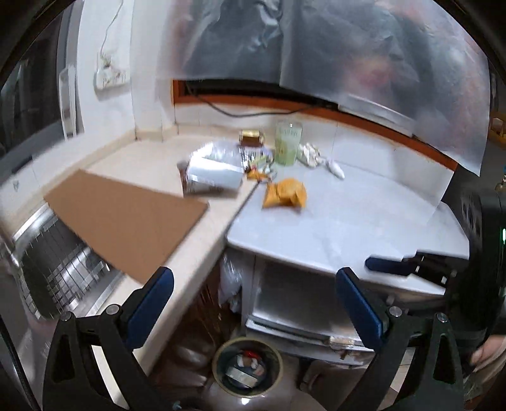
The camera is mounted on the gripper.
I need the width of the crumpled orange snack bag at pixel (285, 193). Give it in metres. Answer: I'd estimate 0.049 m.
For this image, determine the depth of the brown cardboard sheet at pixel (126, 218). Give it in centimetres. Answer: That's 27.8 cm.
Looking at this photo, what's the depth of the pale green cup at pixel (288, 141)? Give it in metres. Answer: It's roughly 0.430 m from the lens.
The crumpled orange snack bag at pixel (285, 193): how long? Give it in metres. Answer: I make the crumpled orange snack bag at pixel (285, 193) about 0.072 m.
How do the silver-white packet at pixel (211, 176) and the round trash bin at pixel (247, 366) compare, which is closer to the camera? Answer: Looks like the silver-white packet.
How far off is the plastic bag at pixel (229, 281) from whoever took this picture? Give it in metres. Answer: It's about 0.348 m away.
